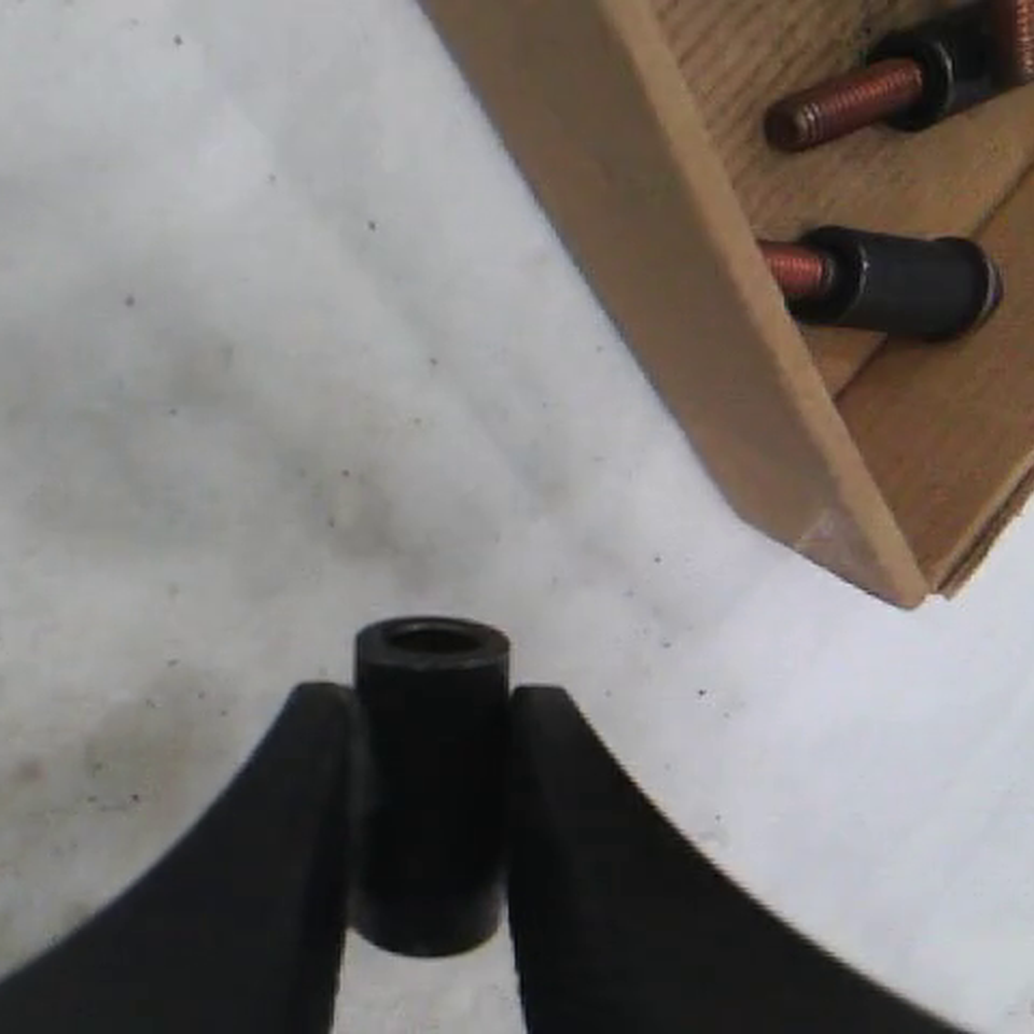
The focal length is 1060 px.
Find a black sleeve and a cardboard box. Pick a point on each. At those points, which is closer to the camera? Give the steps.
Black sleeve: at (431, 787), depth ≈ 10.7 cm
Cardboard box: at (686, 283), depth ≈ 15.3 cm
Depths: 10.7 < 15.3
Answer: black sleeve
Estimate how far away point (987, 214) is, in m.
0.228
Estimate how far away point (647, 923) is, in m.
0.073
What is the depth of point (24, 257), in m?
0.129
